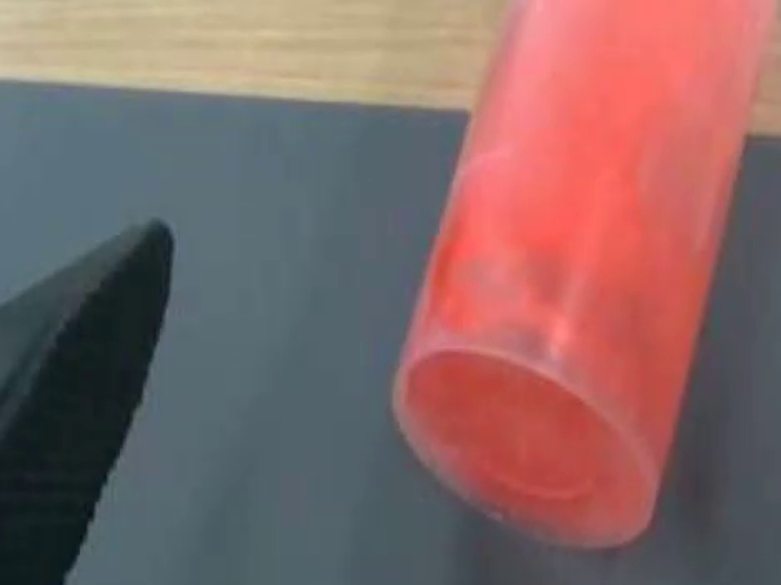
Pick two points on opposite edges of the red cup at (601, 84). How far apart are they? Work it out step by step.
Real size ≈ 6.0 cm
Edge pixels: (496, 57), (749, 122)
Size in the image = √((749 − 496)² + (122 − 57)²) = 261 px
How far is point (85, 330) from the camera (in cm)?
9.5
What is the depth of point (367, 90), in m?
0.280
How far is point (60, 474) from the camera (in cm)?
8.8
